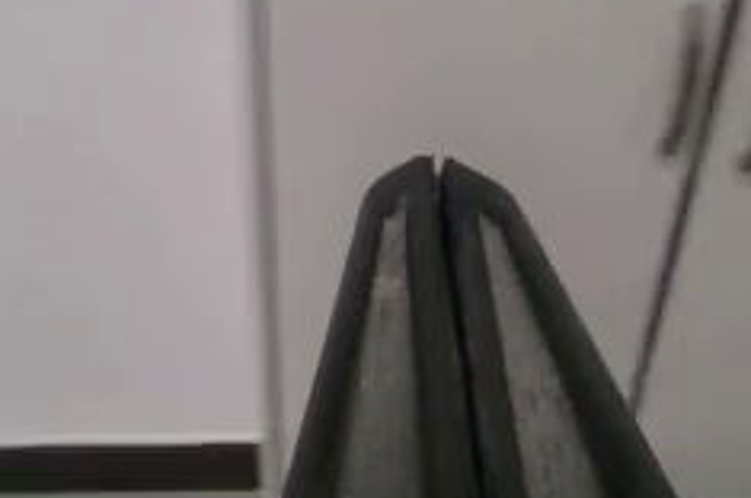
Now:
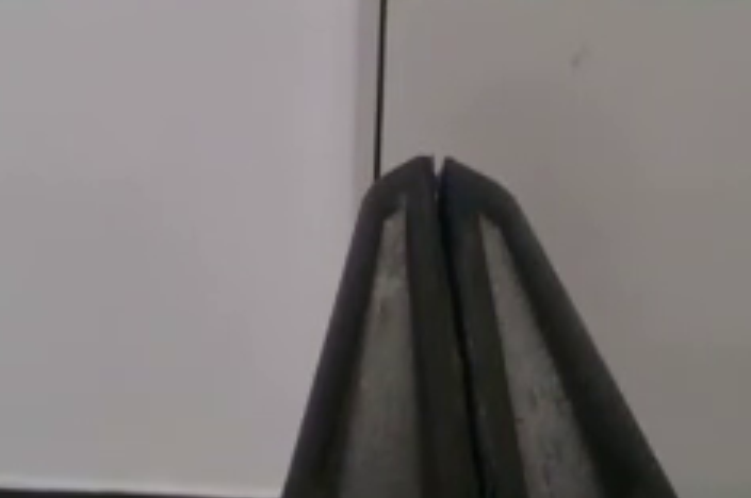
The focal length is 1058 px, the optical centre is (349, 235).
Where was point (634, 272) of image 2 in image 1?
[498, 176]
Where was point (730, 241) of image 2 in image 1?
[579, 143]
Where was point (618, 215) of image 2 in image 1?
[479, 123]
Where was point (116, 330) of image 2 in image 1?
[45, 288]
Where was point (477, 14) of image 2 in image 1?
out of view
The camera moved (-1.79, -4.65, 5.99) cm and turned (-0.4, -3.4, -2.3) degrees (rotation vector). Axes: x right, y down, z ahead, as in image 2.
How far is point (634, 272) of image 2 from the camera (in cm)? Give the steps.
In image 1: (498, 176)
Lens distortion: small
Corrected for the turn = (498, 176) rotated by (0.4, 3.4, 2.3) degrees = (565, 175)
Shift in y = 175 - 272 = -97 px
Pixels from centre = 175 - 235 = -60 px
Depth = (focal length × move down - pixels from centre × move ahead) / shift = (1058 × (-4.65) - (-60) × 5.99) / (-97) = (-4919.7 - (-359.4)) / (-97) = -4560.3 / (-97) = 47.0 cm
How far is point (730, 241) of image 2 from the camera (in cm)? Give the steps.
In image 1: (579, 143)
Lens distortion: small
Corrected for the turn = (579, 143) rotated by (0.4, 3.4, 2.3) degrees = (650, 145)
Shift in y = 145 - 241 = -96 px
Pixels from centre = 145 - 235 = -90 px
Depth = (focal length × move down - pixels from centre × move ahead) / shift = (1058 × (-4.65) - (-90) × 5.99) / (-96) = (-4919.7 - (-539.1)) / (-96) = -4380.6 / (-96) = 45.6 cm
